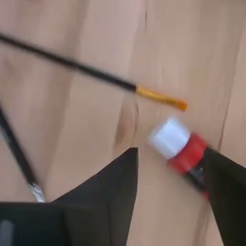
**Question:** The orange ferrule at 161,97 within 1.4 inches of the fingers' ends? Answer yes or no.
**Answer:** No.

